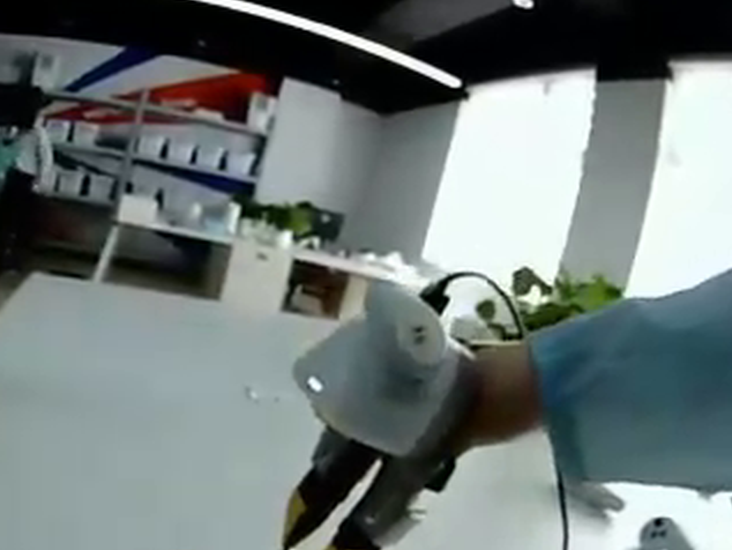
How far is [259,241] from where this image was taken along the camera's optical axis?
11.318 ft

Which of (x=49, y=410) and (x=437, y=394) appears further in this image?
(x=49, y=410)

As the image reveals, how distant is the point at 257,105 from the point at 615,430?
612.3cm

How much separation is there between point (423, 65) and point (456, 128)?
751 mm

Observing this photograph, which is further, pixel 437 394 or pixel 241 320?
pixel 241 320

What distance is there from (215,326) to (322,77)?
5667 mm

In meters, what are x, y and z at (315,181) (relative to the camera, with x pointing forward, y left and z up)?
(6.274, 0.627, 1.217)

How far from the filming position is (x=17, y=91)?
3.134 meters

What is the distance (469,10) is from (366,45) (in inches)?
49.48

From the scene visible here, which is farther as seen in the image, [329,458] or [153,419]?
[153,419]

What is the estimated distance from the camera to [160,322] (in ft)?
3.152

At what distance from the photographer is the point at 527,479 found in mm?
718

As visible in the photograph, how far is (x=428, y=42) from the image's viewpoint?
4.810m

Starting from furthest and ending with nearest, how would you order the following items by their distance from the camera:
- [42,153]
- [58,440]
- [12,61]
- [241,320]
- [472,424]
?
[12,61], [42,153], [241,320], [58,440], [472,424]

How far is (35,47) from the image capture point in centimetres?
445.9

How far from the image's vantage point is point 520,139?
167.55 inches

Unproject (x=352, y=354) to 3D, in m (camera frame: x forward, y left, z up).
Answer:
(0.235, 0.006, -0.038)

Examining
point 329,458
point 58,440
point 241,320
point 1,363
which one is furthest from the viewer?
point 241,320

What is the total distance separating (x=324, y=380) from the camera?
23.8cm

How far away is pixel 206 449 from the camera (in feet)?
1.738

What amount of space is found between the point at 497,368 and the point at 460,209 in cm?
474.7

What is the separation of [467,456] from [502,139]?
4230 mm

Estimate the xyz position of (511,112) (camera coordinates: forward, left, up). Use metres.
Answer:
(4.438, -1.458, 1.578)
